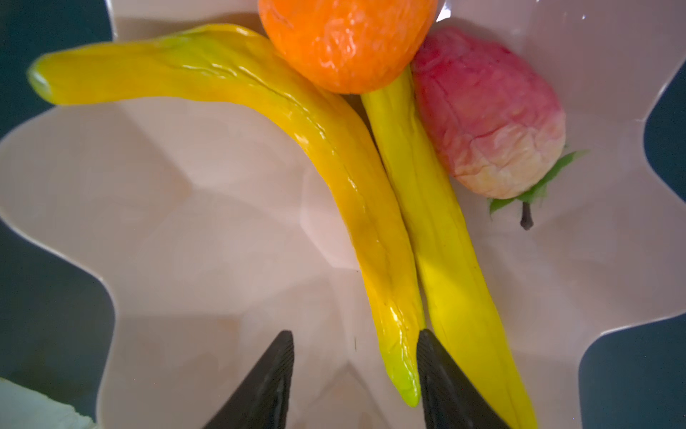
Q1. What distance is the spot at column 117, row 206 from the camera at in meters? Roughly is fine. Number only.
A1. 0.10

Q2. The spot at column 191, row 203 is less than 0.26 m from camera, true?
A2. Yep.

Q3. camera to the spot at column 205, row 397 distance pls
Use meters. Roughly is fine. Number only.
A3. 0.11

Q4. What's the camera depth reading for the spot at column 111, row 121 in meters? Roughly is fine. Number only.
A4. 0.09

Q5. Can you tell how far the spot at column 215, row 261 is from the camera in meters? Roughly is fine. Number only.
A5. 0.12

Q6. How far is the spot at column 100, row 97 from where the picture was taken in meters? Roughly is fine. Number only.
A6. 0.08

Q7. Depth to the spot at column 463, row 90, please. Use meters. Roughly is fine. Number only.
A7. 0.09

